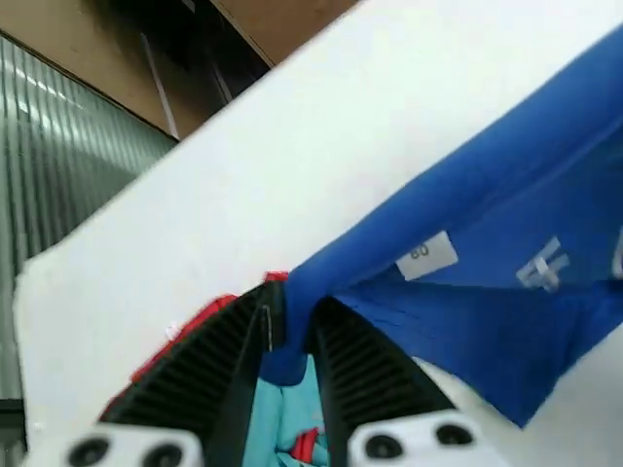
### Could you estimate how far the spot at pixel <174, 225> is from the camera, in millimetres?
511 millimetres.

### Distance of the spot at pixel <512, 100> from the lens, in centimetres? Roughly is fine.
37 centimetres.

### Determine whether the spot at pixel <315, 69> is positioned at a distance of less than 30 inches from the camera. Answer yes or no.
Yes.

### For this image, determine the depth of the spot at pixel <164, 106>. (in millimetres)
1323 millimetres.

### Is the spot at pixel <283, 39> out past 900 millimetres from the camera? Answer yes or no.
Yes.

